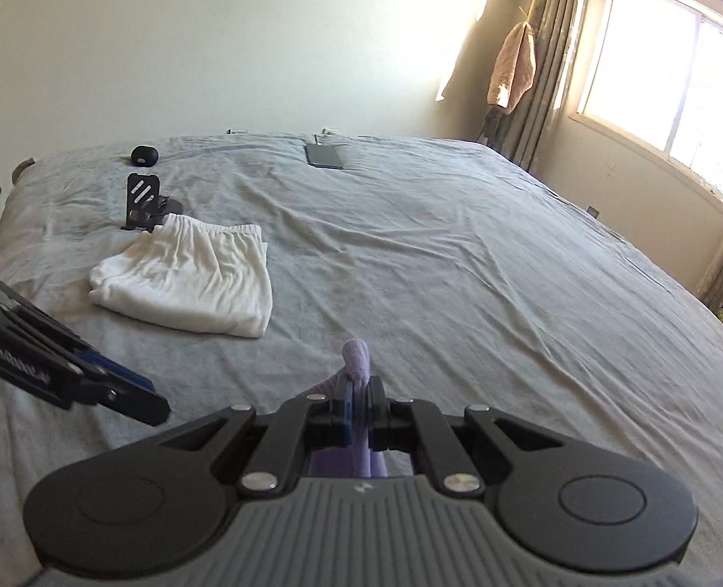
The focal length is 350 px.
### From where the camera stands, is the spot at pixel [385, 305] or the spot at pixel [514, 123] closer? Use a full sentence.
Of the two, the spot at pixel [385, 305] and the spot at pixel [514, 123], the one nearest the camera is the spot at pixel [385, 305].

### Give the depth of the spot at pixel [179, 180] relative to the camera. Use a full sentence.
The distance between the camera and the spot at pixel [179, 180] comes out to 1.8 ft.

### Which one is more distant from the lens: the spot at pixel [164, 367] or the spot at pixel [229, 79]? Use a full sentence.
Between the spot at pixel [164, 367] and the spot at pixel [229, 79], the one lying at greater depth is the spot at pixel [229, 79].

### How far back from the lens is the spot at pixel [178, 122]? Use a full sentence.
The scene depth at the spot at pixel [178, 122] is 4.0 ft.

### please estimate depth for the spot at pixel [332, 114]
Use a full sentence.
The spot at pixel [332, 114] has a depth from the camera of 5.5 ft.

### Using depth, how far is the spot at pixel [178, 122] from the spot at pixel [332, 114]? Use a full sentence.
The 3D distance between the spot at pixel [178, 122] and the spot at pixel [332, 114] comes to 2.7 ft.

